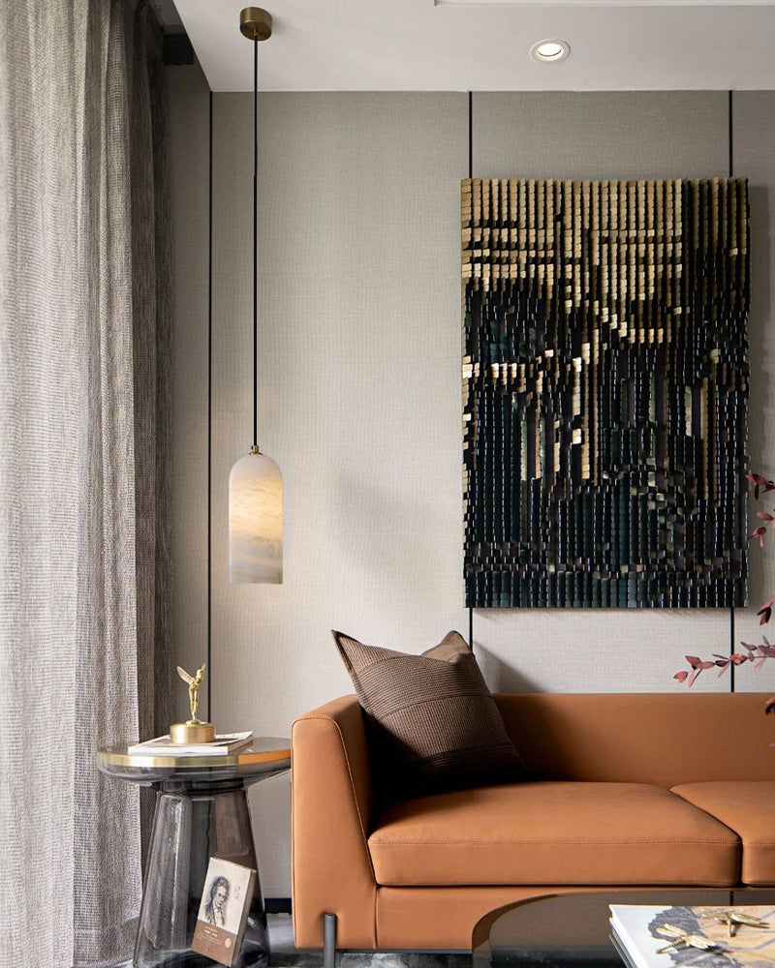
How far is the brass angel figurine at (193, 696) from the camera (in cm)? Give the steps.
Endpoints: (201, 665), (201, 721)
Actual span ≈ 14.8 cm
Span in pixels = 721 - 665 = 56 px
Focal length ≈ 930 px
Depth = focal length × actual span / span in pixels = 930 × 14.8 / 56 = 245.8 cm
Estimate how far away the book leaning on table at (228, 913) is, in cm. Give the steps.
Endpoints: (234, 862), (213, 960)
Actual span ≈ 25.6 cm
Span in pixels = √((234 - 213)² + (960 - 862)²) = 100 px
Depth = focal length × actual span / span in pixels = 930 × 25.6 / 100 = 238.1 cm
